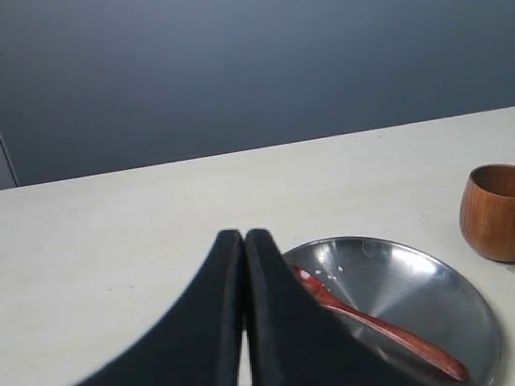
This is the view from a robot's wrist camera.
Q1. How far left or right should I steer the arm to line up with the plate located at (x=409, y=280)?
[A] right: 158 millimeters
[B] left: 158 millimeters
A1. A

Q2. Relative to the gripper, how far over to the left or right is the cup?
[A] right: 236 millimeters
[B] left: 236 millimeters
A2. A

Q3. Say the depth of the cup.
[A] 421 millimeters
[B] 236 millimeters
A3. A

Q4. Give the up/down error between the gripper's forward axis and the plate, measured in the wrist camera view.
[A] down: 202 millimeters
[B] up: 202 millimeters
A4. A

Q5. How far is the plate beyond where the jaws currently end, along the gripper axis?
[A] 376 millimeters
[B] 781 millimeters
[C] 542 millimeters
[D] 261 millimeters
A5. D

